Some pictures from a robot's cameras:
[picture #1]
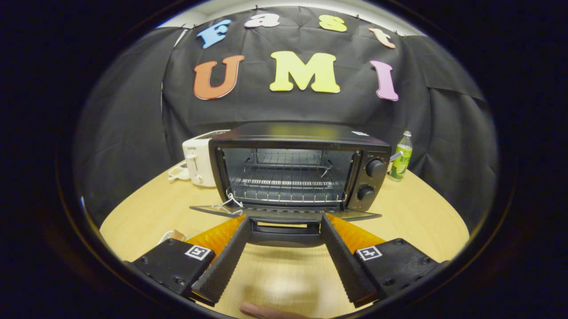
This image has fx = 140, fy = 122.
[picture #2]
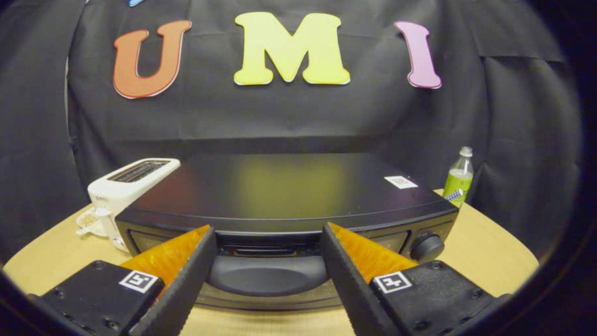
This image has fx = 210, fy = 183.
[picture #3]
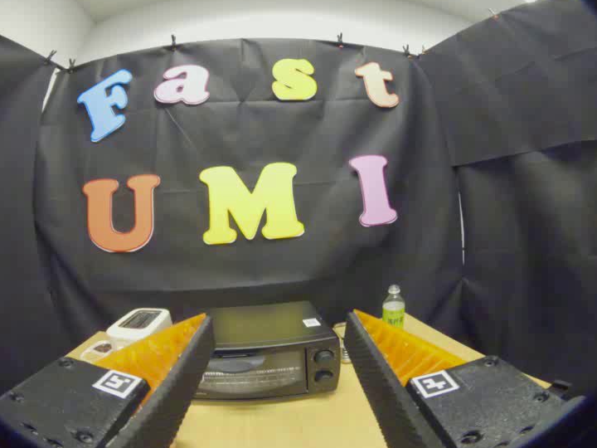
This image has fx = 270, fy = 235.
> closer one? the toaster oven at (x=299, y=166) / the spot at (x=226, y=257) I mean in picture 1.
The spot at (x=226, y=257).
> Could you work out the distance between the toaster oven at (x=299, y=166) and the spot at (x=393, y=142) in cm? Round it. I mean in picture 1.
62 cm.
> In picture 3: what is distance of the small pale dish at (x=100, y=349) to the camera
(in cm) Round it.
52 cm.
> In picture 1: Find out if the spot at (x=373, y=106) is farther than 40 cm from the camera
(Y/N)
Y.
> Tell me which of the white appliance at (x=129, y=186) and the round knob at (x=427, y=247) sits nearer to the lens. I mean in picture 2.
The round knob.
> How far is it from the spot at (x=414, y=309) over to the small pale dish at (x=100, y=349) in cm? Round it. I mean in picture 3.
113 cm.
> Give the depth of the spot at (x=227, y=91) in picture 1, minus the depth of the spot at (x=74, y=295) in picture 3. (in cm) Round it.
-12 cm.
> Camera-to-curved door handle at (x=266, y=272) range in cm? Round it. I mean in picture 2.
12 cm.
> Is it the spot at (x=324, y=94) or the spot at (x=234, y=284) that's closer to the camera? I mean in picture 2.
The spot at (x=234, y=284).
